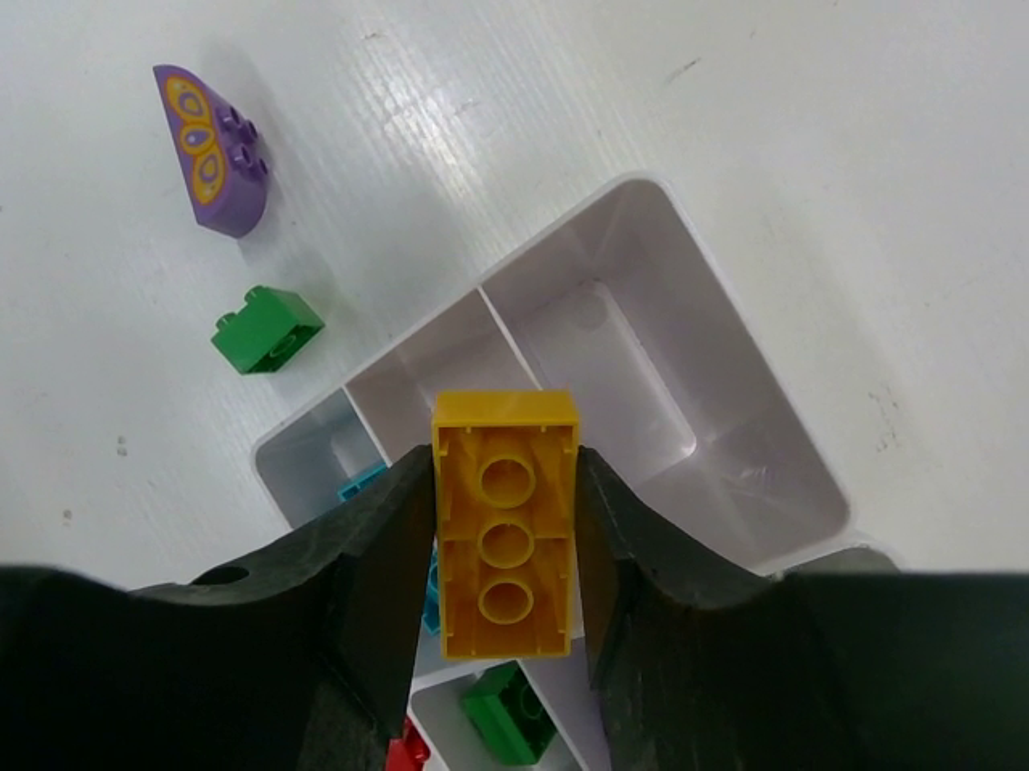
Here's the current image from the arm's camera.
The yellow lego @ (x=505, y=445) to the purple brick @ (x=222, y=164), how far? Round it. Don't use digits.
eighteen centimetres
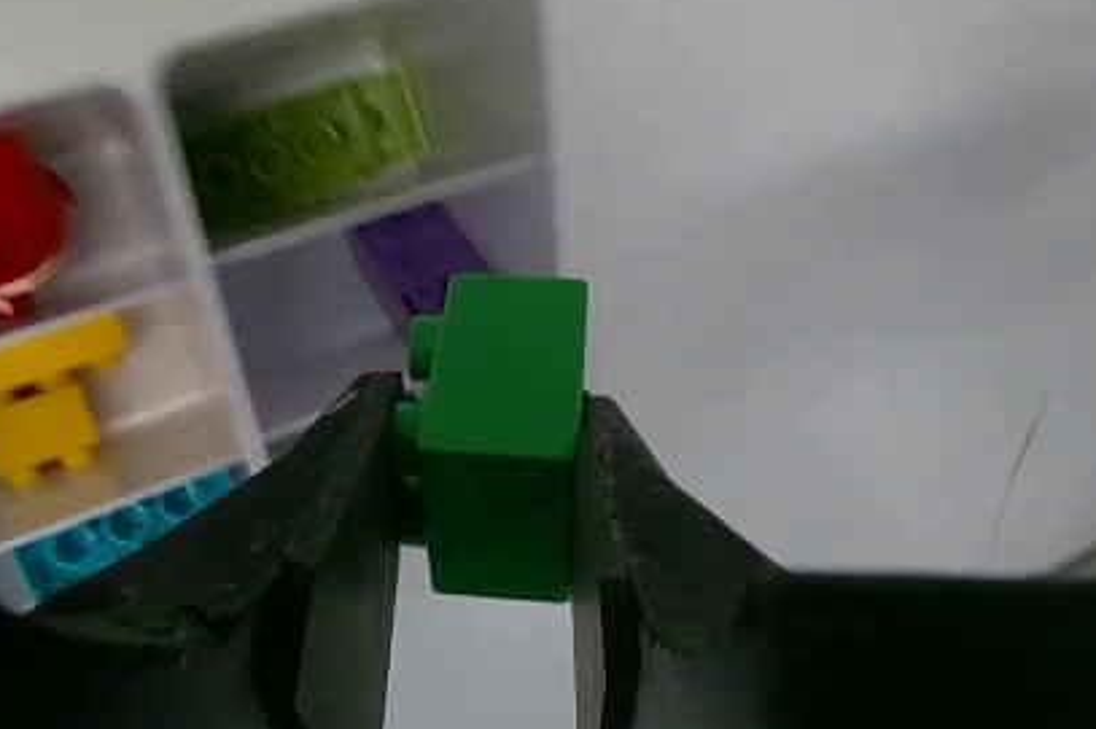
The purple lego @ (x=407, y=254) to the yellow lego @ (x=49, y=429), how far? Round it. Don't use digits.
twelve centimetres
